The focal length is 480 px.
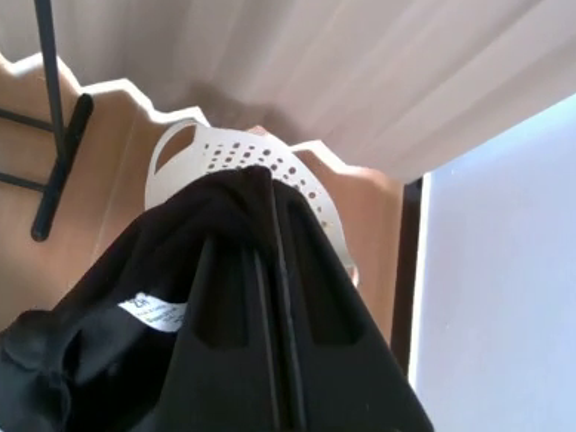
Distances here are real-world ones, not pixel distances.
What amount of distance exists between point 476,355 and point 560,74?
0.611m

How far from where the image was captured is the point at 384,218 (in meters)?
1.536

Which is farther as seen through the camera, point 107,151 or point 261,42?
point 107,151

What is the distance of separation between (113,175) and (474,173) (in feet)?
3.095

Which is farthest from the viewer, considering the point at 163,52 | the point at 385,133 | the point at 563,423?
the point at 385,133

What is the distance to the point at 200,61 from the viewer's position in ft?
3.689

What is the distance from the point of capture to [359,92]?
1.144m

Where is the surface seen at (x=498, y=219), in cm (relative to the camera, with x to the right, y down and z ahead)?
(48.2, 0.9, 118.4)

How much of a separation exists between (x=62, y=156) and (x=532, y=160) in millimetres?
1079

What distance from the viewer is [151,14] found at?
101.2 cm

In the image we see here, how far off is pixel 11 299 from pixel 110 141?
48.0cm

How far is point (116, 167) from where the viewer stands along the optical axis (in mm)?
1237

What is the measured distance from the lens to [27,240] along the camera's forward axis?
1.093 metres

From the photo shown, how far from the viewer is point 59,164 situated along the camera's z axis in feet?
3.736

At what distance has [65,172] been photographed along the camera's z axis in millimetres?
1147

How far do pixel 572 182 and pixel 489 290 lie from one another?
28.7cm

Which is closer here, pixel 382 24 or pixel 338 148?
pixel 382 24

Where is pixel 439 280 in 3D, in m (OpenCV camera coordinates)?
(0.390, 0.170, 1.319)

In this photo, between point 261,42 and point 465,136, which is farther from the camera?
point 465,136

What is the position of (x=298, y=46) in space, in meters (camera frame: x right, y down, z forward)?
(0.018, -0.349, 1.001)

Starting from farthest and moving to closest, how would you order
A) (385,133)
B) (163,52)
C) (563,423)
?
(385,133) > (163,52) > (563,423)

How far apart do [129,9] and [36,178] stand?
476mm

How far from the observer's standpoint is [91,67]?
3.916 ft
